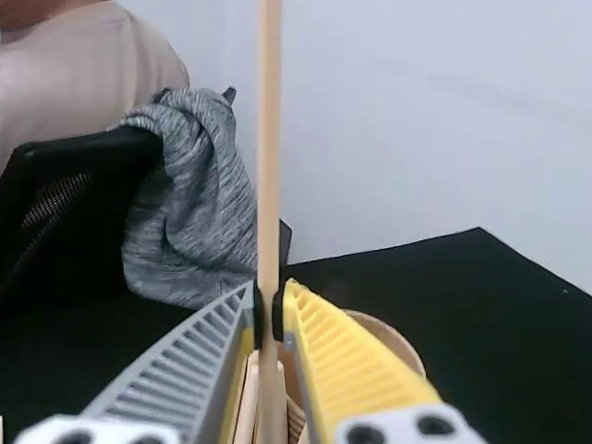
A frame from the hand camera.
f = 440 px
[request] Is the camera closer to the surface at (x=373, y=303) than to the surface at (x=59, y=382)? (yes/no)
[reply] No.
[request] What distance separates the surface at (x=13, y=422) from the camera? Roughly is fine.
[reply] 35 cm.
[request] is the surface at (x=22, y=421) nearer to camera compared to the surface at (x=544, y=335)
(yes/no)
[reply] Yes.
